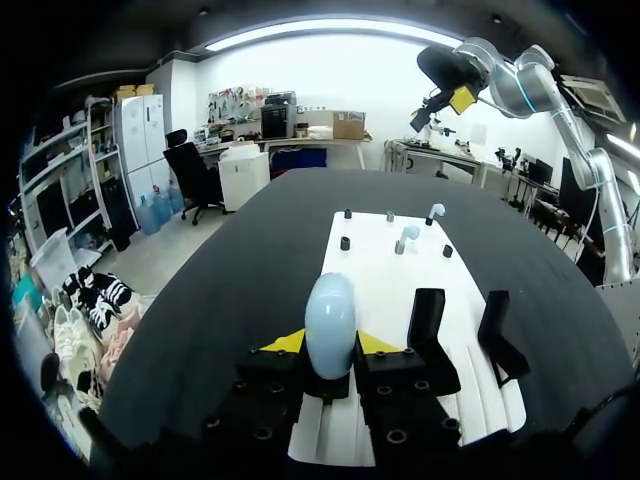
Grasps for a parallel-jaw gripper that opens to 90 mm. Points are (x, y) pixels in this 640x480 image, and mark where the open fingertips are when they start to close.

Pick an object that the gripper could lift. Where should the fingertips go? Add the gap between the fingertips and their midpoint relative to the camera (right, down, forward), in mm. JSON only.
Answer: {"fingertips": [[383, 253], [425, 242]], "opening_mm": 61, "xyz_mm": [78, -4, 221]}

